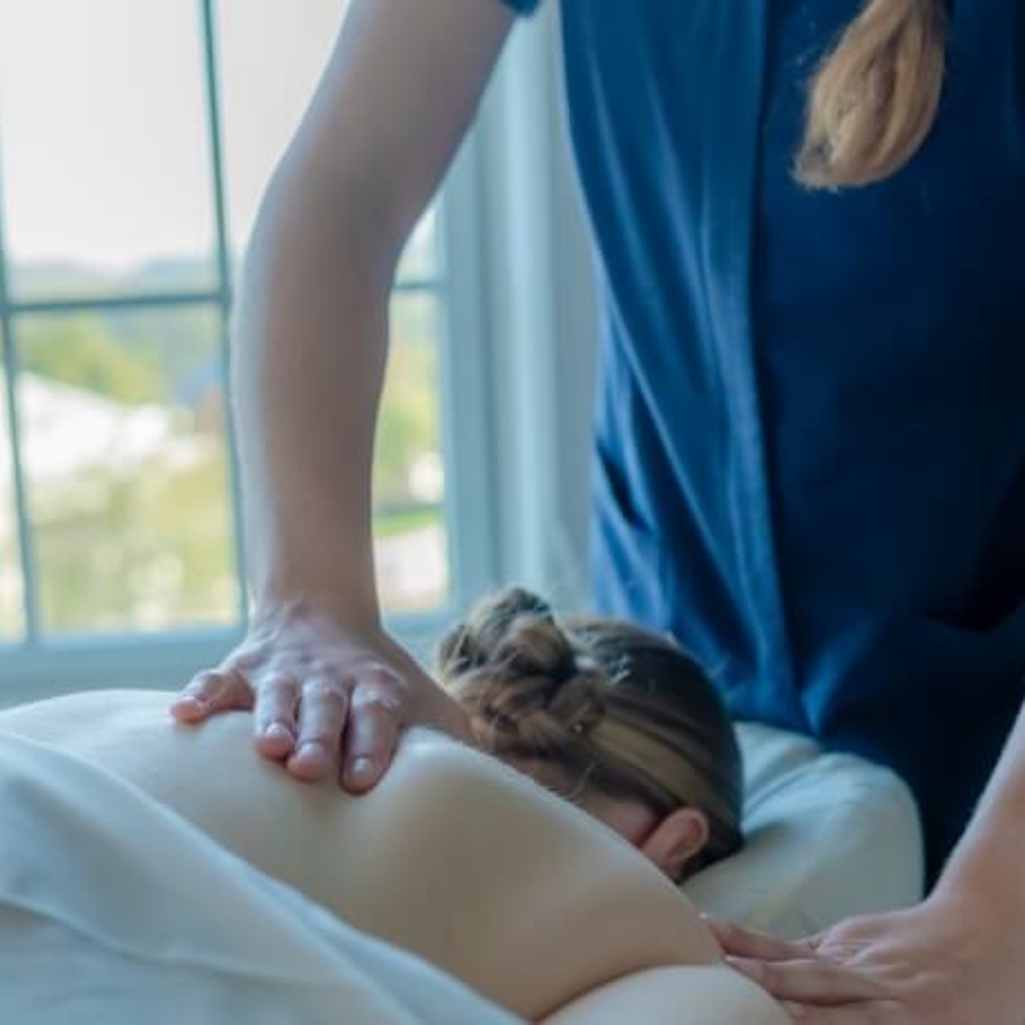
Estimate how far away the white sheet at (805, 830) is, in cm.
106.2
